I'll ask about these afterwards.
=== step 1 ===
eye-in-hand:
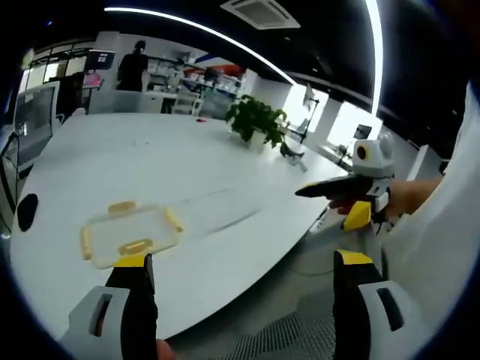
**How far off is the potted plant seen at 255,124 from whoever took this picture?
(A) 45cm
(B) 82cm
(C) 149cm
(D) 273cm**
B

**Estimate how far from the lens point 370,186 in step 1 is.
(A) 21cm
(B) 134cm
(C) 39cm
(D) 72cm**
A

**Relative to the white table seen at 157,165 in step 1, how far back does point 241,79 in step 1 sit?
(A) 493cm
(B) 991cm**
A

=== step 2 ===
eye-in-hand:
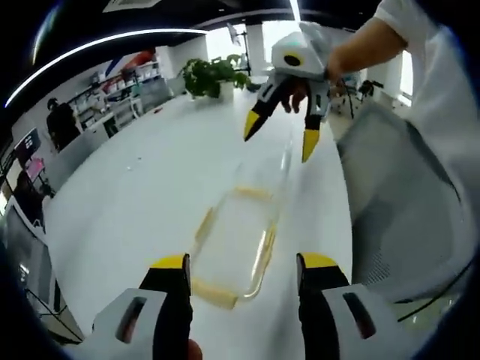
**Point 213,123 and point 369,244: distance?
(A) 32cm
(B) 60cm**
B

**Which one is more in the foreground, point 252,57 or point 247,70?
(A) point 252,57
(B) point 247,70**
B

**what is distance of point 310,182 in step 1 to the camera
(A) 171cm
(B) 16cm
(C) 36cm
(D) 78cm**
D

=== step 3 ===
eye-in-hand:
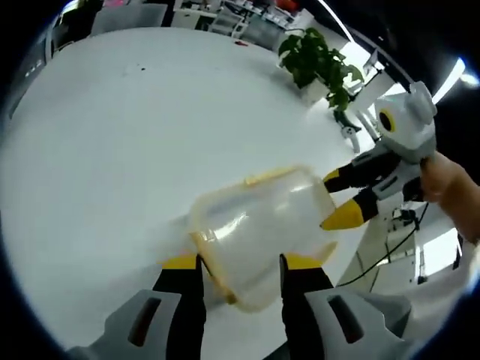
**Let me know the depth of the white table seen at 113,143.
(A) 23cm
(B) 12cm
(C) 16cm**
C

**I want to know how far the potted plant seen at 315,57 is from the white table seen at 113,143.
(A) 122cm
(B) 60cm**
B

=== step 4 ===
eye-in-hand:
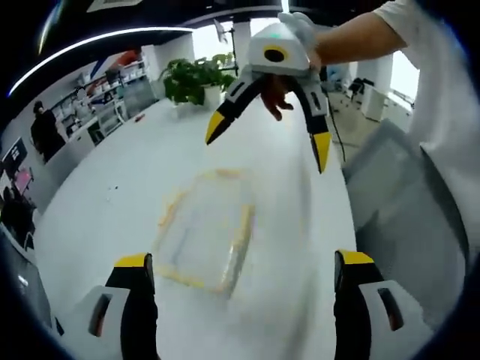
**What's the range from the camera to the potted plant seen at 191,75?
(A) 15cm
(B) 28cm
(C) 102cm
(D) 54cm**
D

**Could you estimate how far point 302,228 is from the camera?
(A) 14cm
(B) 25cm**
B

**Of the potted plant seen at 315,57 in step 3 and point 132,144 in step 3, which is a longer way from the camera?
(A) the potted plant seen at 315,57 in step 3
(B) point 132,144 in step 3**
A

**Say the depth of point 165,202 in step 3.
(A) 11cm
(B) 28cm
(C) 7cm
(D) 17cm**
D

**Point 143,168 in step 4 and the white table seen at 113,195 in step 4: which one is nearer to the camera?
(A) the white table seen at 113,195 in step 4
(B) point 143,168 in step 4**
A

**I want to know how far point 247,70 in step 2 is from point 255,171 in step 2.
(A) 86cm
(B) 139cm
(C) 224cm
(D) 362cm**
C

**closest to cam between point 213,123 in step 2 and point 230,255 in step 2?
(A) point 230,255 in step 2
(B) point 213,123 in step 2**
A

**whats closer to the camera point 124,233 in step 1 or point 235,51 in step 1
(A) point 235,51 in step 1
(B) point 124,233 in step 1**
B

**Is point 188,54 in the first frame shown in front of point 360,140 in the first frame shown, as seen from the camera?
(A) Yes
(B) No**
B

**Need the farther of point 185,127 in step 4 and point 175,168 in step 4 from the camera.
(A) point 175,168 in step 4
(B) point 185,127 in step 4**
B

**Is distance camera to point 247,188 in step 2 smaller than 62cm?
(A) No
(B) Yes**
B

